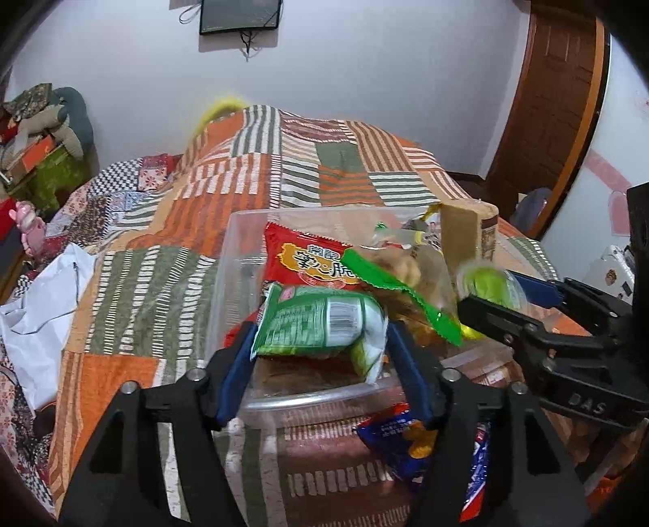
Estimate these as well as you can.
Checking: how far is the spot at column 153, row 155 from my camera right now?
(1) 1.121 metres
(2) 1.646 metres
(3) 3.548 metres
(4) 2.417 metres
1

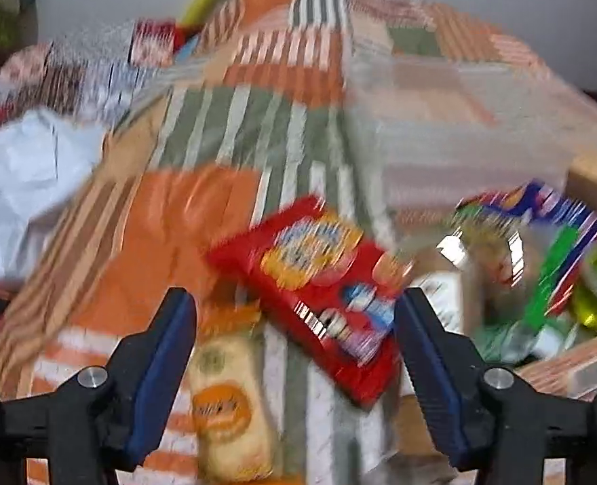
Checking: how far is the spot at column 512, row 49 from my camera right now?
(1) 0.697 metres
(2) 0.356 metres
1

